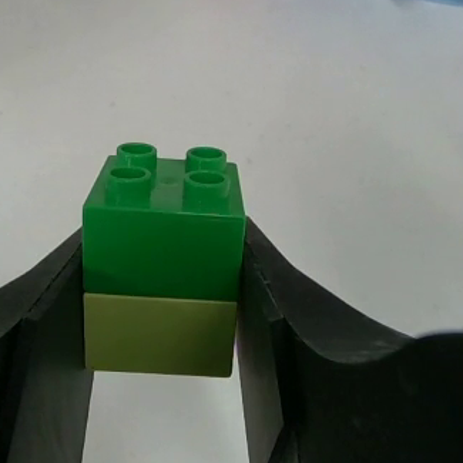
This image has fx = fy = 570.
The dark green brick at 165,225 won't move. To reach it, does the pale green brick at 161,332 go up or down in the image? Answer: Up
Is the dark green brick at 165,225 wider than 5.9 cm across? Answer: No
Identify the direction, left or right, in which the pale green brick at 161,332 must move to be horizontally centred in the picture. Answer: Right
